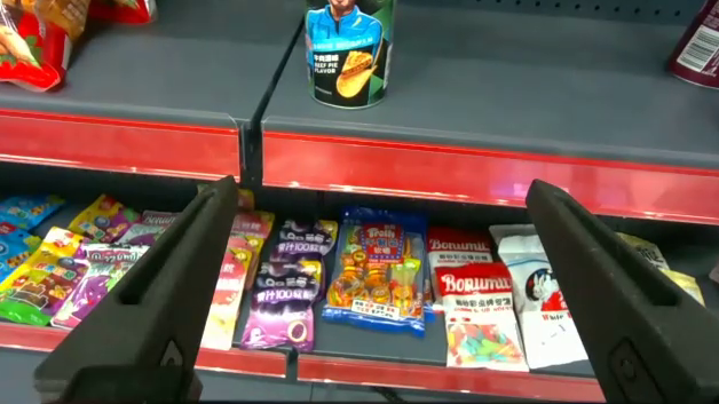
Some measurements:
1. Who's closer to the camera, the spot at <230, 103> or the spot at <581, 375>?
the spot at <230, 103>
2. Estimate how far the spot at <230, 103> lies from the spot at <427, 90> in the physical scene. Measure in mm. A rough figure will do. Say it as you would aloud.
one hundred sixty millimetres
3. between the spot at <210, 343> and the spot at <427, 90> which is further from camera
the spot at <210, 343>
4. Is the spot at <18, 223> farther from the camera than the spot at <162, 41>?
yes
